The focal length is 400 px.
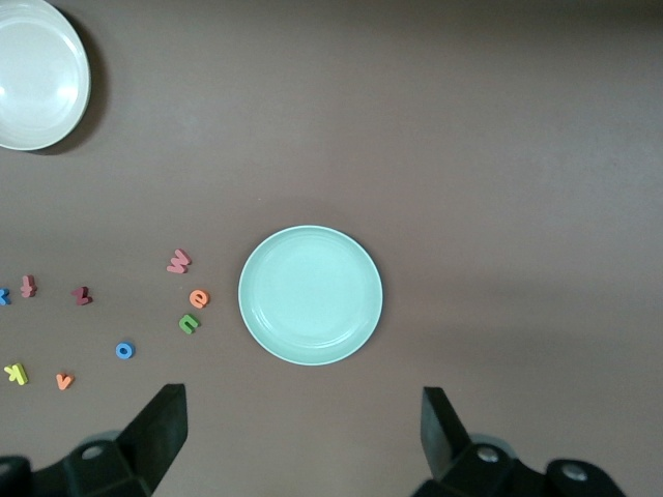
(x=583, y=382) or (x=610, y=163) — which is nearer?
(x=610, y=163)

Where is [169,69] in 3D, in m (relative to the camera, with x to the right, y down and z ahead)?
(-0.223, -0.244, 0.539)

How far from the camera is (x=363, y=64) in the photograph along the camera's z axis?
524mm

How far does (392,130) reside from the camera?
0.54m

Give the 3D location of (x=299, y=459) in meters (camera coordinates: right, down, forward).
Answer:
(-0.053, 0.325, 0.619)

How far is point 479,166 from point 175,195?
42.1cm

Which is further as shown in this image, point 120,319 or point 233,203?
point 120,319

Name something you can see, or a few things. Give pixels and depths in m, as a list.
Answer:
- green plate (312, 295): 0.572 m

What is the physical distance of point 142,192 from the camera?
1.861 feet

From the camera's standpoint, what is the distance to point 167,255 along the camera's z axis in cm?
58.0

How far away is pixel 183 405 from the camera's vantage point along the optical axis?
152 millimetres

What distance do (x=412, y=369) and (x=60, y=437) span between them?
0.57 m

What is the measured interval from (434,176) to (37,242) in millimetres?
583

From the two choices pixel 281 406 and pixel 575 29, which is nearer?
pixel 575 29

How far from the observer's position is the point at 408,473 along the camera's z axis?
2.006ft

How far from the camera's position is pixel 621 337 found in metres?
0.56

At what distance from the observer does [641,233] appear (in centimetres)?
53.8

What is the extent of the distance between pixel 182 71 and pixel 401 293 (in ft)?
1.40
